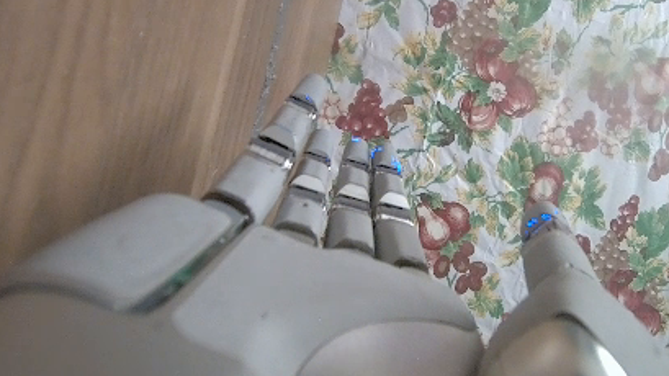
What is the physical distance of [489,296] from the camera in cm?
56.8

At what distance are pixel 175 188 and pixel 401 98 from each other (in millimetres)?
409

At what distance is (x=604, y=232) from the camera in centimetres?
53.5

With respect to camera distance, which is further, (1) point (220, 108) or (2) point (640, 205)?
(2) point (640, 205)

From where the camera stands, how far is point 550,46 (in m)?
0.519

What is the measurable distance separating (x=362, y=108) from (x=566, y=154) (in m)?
0.338

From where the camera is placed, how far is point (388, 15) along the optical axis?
1.805 feet

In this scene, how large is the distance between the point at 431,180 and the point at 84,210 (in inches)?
18.63

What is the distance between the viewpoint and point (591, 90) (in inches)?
20.32

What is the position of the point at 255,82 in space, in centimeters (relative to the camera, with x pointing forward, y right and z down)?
(29.4, -5.7, -7.6)

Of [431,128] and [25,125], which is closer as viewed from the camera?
[25,125]

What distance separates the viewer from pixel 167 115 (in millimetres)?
193

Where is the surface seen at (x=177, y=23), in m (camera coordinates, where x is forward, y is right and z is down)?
(0.180, -0.069, -0.070)

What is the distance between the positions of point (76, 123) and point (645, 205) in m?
0.711

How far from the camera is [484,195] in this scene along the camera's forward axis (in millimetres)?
554

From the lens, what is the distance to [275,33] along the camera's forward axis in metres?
0.307

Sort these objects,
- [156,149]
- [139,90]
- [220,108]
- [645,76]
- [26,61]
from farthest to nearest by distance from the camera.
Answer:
[645,76], [220,108], [156,149], [139,90], [26,61]

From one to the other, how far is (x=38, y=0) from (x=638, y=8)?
717 mm

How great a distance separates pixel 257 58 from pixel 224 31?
0.060 m

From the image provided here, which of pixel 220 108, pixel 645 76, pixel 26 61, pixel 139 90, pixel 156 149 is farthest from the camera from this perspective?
pixel 645 76

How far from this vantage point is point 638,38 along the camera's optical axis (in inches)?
19.59

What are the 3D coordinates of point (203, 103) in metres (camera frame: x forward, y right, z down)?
(0.224, -0.071, -0.045)

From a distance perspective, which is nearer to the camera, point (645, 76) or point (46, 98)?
point (46, 98)
